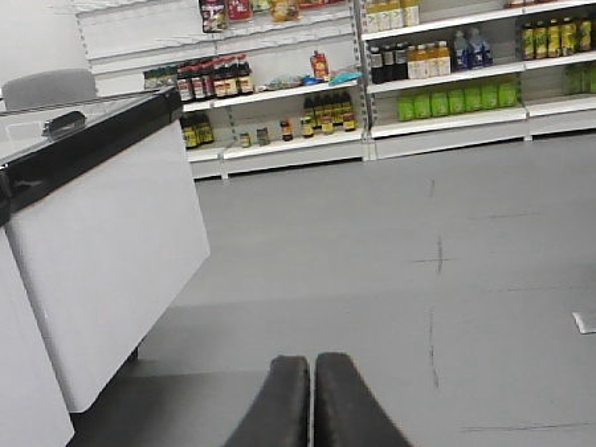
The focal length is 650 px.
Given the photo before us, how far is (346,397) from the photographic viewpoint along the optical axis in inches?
3.87

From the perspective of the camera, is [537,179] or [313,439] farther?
[537,179]

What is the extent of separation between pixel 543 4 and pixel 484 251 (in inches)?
73.88

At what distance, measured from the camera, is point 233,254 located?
2.882m

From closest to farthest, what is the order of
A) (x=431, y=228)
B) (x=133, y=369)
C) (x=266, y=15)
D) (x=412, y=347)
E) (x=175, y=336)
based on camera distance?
(x=412, y=347) < (x=133, y=369) < (x=175, y=336) < (x=431, y=228) < (x=266, y=15)

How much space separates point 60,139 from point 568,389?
1316mm

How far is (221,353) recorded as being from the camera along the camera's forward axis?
2067mm

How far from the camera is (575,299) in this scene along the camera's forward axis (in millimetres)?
2013

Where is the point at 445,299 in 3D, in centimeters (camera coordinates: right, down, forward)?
(48.9, 25.3, 215.7)

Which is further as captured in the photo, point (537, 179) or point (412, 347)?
point (537, 179)

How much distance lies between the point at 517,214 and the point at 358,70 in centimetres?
173.4

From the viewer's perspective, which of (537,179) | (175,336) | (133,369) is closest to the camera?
(133,369)

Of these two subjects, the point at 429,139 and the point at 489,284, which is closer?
the point at 489,284

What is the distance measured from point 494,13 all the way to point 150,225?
2756mm

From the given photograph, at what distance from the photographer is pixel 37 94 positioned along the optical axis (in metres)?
3.089

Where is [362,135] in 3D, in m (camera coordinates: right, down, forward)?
(0.388, -0.532, 3.963)

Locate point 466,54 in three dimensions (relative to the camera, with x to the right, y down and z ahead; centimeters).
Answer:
(97.4, -97.6, 380.5)

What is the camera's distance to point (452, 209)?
293.4 cm

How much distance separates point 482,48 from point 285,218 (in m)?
1.592

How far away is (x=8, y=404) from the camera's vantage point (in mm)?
1074

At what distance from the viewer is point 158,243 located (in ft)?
5.468

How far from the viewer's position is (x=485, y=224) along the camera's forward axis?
2.703 meters

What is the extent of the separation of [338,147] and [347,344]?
7.045 ft
